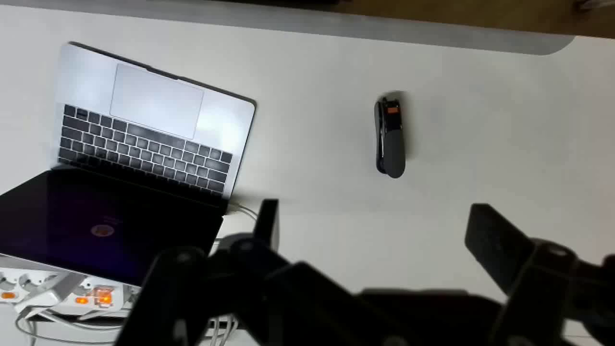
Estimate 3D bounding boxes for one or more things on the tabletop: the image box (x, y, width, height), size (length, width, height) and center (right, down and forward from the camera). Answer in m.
black stapler: [374, 98, 32, 80]; [0.125, 0.042, 0.046]; [0.135, -0.061, 0.589] m

